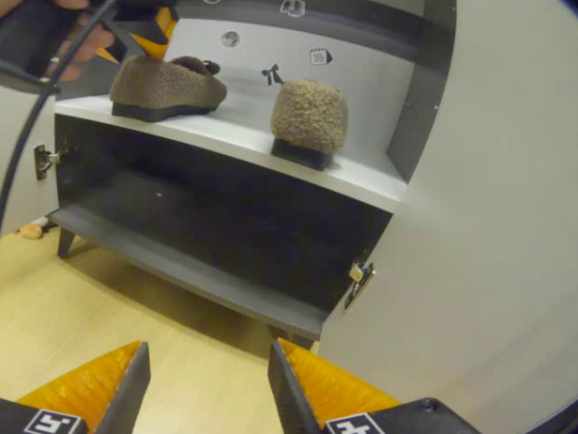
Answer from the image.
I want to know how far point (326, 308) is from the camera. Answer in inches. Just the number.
16
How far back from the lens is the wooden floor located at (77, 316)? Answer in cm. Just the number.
36
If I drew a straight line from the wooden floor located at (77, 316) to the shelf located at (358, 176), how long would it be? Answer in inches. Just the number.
18
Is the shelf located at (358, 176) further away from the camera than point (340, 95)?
yep
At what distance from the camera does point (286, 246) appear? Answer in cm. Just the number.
51
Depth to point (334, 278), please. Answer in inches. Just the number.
19
